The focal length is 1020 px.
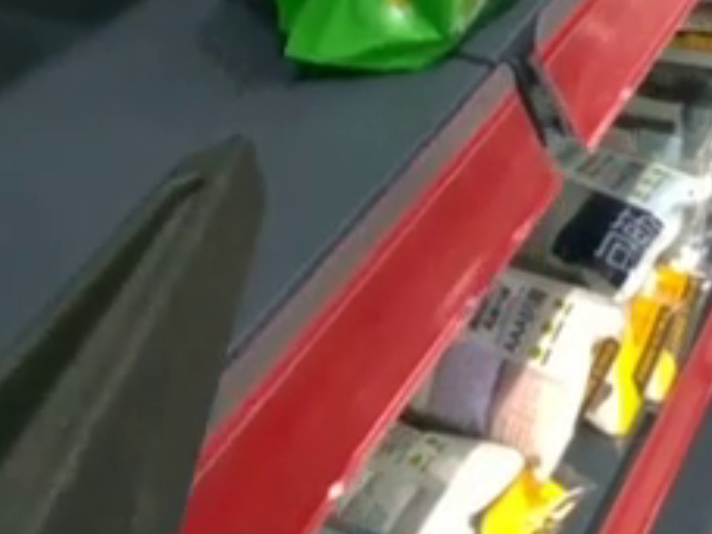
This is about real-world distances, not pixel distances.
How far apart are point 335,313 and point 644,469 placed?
1.630 ft

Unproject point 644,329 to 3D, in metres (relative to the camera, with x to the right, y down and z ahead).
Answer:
(0.205, 0.045, 0.718)

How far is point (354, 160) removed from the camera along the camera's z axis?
30.4cm

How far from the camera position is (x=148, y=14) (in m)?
0.392

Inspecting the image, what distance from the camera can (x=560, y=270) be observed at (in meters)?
0.722

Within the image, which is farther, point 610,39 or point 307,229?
point 610,39

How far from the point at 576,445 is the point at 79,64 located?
0.458m

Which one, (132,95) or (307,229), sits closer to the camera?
(307,229)

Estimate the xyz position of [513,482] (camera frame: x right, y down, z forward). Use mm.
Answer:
(105, 142, 683)

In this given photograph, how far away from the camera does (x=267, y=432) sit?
0.261 metres

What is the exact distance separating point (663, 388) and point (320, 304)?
0.516m

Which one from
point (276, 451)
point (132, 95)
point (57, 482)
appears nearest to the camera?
point (57, 482)

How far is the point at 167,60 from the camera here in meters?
0.366

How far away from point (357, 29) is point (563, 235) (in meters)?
0.432

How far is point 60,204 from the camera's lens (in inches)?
12.54

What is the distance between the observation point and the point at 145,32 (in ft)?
1.249

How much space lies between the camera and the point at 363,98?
1.073 feet

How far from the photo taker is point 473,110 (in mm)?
314

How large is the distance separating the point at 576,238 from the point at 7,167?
1.524 ft

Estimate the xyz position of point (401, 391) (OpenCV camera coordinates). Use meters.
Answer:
(0.014, 0.035, 0.293)

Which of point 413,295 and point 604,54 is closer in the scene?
point 413,295

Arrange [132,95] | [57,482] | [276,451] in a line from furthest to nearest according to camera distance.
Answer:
[132,95] → [276,451] → [57,482]

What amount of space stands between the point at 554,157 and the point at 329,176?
3.21 inches
